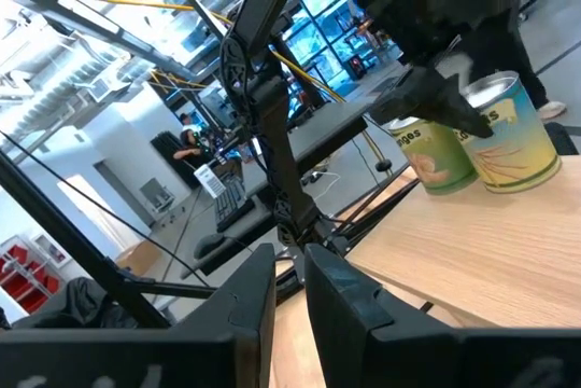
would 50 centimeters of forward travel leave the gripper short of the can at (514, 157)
nope

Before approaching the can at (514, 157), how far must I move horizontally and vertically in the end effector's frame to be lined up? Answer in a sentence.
Move the gripper 22.8 centimeters right and 2.4 centimeters down.

